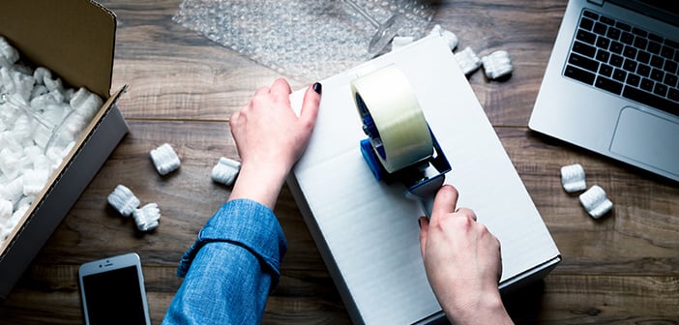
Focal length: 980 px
Q1. Estimate how far from the lens the blue tape dispenser at (398, 136) is. [millimeters]
A1. ~912 millimeters

Q2. From this vantage point, how far off is the rolled-up denim cuff at (243, 234) (millimeters)?
A2. ~993 millimeters

Q3. What's the distance between the rolled-up denim cuff at (243, 234) and the blue tape dispenser at (398, 136) (millimeters)?
A3. ~198 millimeters

